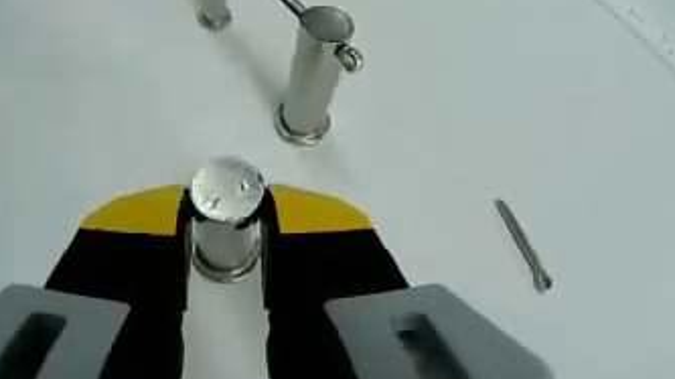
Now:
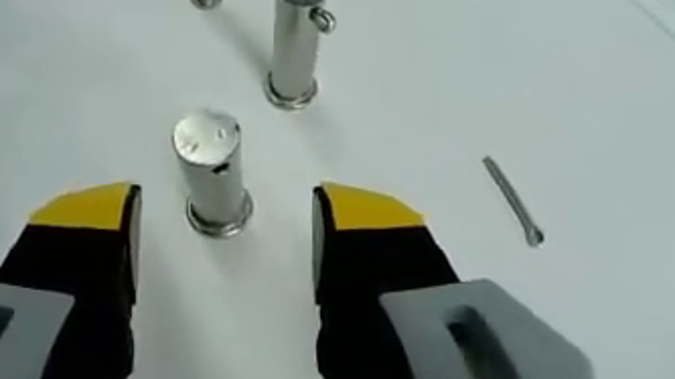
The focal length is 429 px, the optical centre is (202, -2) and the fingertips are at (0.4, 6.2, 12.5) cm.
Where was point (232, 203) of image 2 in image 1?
[244, 251]
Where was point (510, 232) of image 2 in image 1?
[519, 277]
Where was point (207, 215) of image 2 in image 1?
[217, 262]
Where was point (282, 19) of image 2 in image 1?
[303, 52]
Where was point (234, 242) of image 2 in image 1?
[240, 285]
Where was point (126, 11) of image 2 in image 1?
[129, 27]
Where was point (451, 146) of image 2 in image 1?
[462, 187]
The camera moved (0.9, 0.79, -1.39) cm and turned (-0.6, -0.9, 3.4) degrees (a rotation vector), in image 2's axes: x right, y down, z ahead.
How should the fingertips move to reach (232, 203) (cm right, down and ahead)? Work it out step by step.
Match in image 1: (244, 251)
Lens distortion: too large to triangulate
Estimated depth ≈ 13.7 cm
Right of the camera ≈ 1.0 cm
Down from the camera ≈ 7.1 cm
From the fingertips = (right, down, depth) - fingertips = (1.0, 7.1, 13.7) - (0.4, 6.2, 12.5) = (0.6, 0.9, 1.2) cm
If I closed now, would that point be between the fingertips? maybe
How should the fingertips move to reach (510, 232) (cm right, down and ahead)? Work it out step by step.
Match in image 1: (519, 277)
Lens distortion: too large to triangulate
Estimated depth ≈ 12.9 cm
Right of the camera ≈ 13.4 cm
Down from the camera ≈ 10.2 cm
From the fingertips = (right, down, depth) - fingertips = (13.4, 10.2, 12.9) - (0.4, 6.2, 12.5) = (13.0, 4.0, 0.4) cm
If I closed now, would that point be between the fingertips? no
